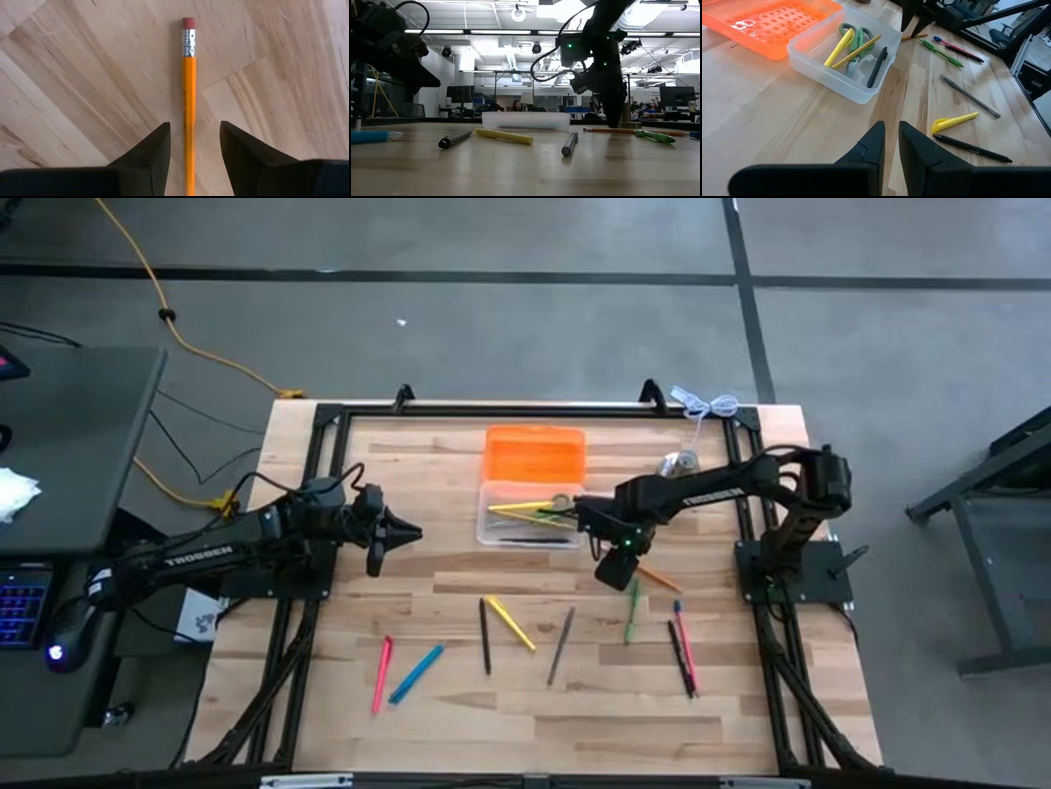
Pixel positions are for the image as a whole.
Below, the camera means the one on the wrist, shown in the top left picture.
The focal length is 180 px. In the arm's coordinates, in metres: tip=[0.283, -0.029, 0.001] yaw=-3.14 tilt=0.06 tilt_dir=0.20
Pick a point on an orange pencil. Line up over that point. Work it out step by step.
Orange pencil: pixel (189, 98)
Going straight down, the gripper lands at: (194, 120)
Offset right in the image ≈ -0.004 m
Offset up in the image ≈ 0.016 m
Image right, in the arm's axes = (cos(yaw), sin(yaw)) = (cos(-3.14), sin(-3.14)) = (-1.000, -0.002)
Image up, in the arm's axes = (-sin(yaw), cos(yaw)) = (0.002, -1.000)
Move = offset right · image right + offset up · image up = -0.004 · (-1.000, -0.002) + 0.016 · (0.002, -1.000) = (0.004, -0.016) m
Goal = tip + move = (0.283, -0.029) + (0.004, -0.016) = (0.287, -0.045) m
Distance to move = √(0.004² + (-0.016)²) = 0.016 m
Lined up before moving (within 0.02 m)? 0.016 < 0.02, so yes
